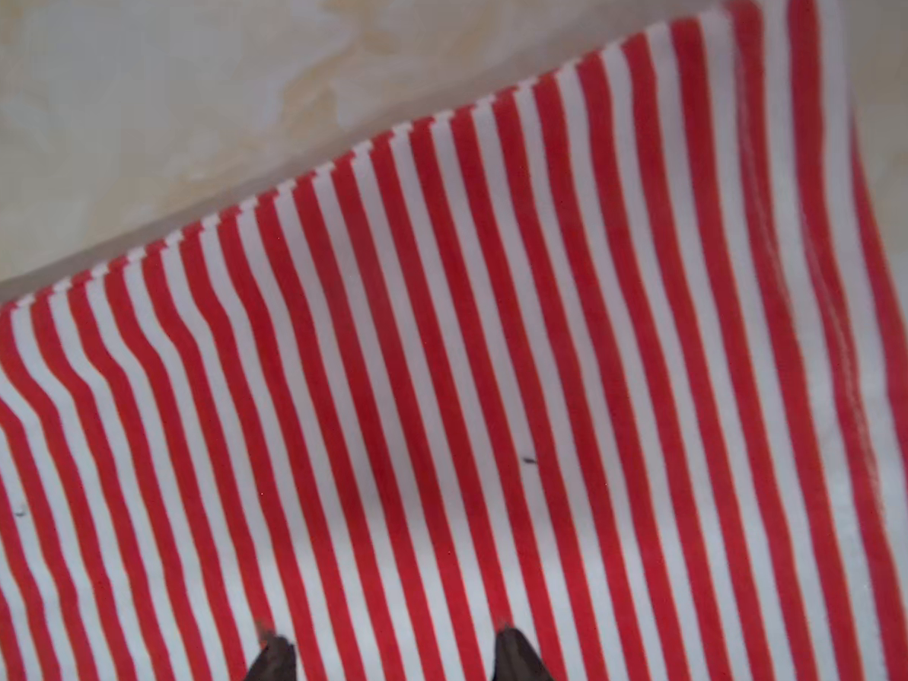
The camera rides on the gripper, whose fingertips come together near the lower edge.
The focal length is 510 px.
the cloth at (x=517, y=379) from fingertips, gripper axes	Right: 3 centimetres, up: 3 centimetres, forward: 5 centimetres.
